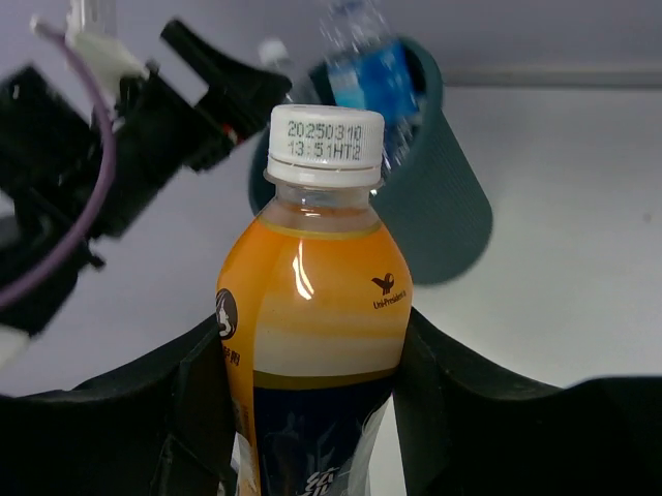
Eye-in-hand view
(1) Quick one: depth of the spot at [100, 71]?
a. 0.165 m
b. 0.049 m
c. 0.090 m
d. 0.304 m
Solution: d
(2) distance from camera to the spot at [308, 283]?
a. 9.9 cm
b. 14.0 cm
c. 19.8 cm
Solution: a
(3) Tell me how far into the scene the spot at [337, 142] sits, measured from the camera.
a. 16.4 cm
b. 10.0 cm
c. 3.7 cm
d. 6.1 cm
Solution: b
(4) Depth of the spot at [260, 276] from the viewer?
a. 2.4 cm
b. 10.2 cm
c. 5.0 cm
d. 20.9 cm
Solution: b
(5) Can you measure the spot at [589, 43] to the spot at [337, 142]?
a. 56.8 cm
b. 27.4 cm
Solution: a
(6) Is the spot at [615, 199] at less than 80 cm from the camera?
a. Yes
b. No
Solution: a
